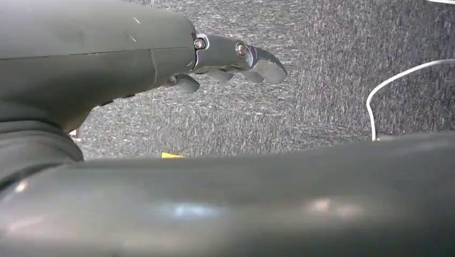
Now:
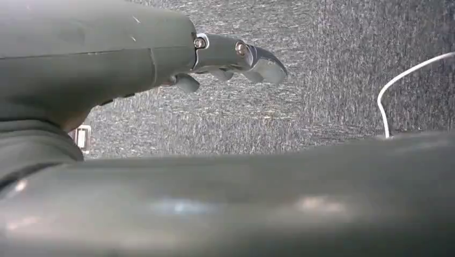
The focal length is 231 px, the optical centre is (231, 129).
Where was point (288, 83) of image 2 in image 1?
[281, 81]
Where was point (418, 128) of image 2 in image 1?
[403, 131]
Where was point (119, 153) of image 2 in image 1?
[112, 142]
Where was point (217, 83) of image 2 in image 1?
[213, 79]
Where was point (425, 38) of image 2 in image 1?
[416, 44]
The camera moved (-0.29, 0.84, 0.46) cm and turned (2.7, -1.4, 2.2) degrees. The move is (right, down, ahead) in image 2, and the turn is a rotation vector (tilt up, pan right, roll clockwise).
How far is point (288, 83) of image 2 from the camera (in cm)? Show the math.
Match in image 1: (281, 81)
Lens distortion: small
Corrected for the turn = (281, 81) rotated by (-2.7, 1.4, -2.2) degrees = (285, 90)
Shift in y = 90 - 83 = 7 px, too small to triangulate
Estimated depth ~ 31.9 cm
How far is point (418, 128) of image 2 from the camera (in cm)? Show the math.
Match in image 1: (403, 131)
Lens distortion: small
Corrected for the turn = (403, 131) rotated by (-2.7, 1.4, -2.2) degrees = (412, 135)
Shift in y = 135 - 128 = 7 px, too small to triangulate
Estimated depth ~ 27.2 cm
